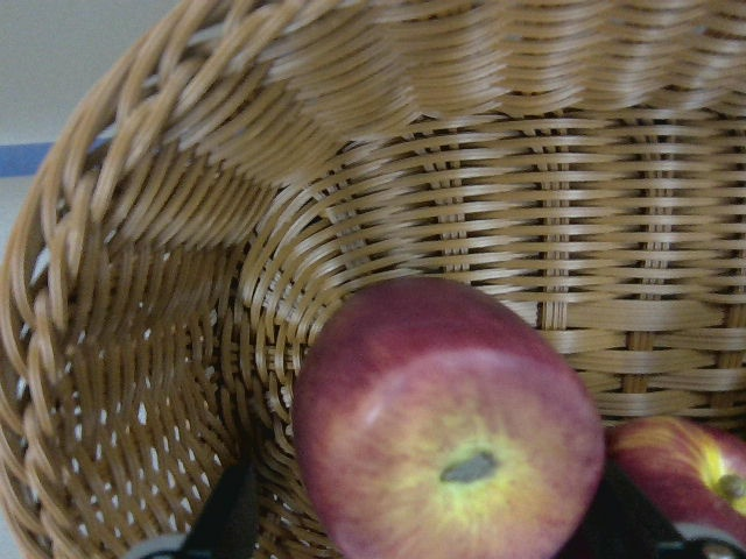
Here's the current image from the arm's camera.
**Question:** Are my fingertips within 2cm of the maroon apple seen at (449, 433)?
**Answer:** No.

